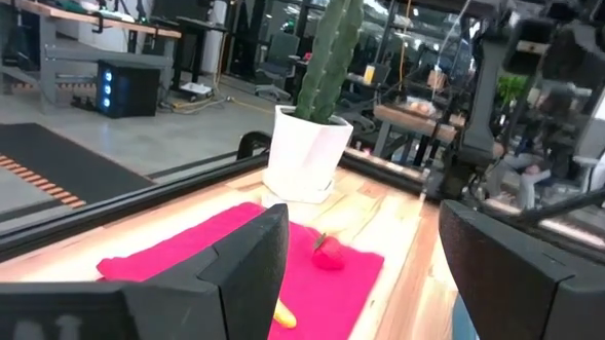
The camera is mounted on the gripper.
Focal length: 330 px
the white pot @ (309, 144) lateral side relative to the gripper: Left
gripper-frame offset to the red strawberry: Left 17 mm / down 194 mm / forward 247 mm
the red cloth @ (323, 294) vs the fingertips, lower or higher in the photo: Lower
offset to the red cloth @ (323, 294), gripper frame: Left 21 mm / down 215 mm / forward 201 mm
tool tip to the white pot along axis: 417 mm
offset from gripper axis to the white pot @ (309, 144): Left 48 mm / down 107 mm
